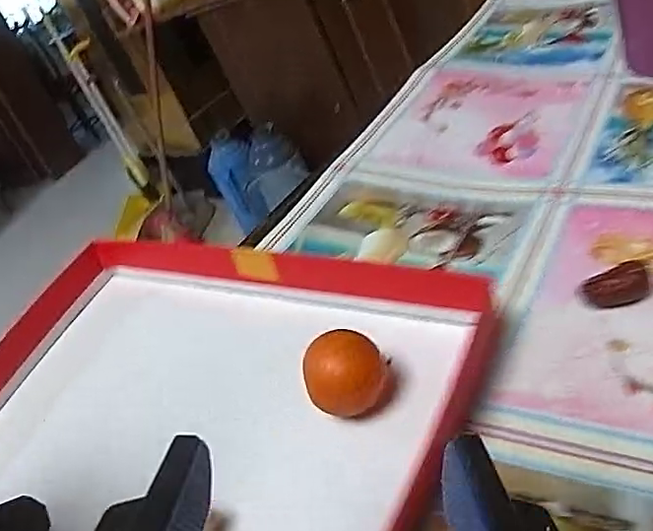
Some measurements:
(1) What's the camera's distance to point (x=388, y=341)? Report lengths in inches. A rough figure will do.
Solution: That's 10 inches.
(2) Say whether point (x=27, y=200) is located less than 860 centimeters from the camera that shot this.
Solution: Yes.
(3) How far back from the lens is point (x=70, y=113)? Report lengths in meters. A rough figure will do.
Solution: Maybe 3.76 meters.
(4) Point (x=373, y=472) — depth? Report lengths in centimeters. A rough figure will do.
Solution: Close to 22 centimeters.
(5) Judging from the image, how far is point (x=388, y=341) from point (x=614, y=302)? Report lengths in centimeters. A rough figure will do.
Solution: About 10 centimeters apart.
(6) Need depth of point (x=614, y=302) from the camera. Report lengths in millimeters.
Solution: Its depth is about 238 millimeters.
